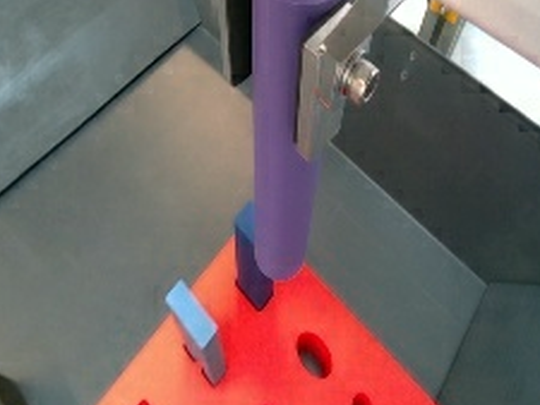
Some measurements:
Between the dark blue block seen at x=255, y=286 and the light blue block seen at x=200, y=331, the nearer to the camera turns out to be the light blue block.
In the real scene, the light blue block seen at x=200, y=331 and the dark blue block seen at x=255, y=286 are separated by 8.4 cm, point to point.
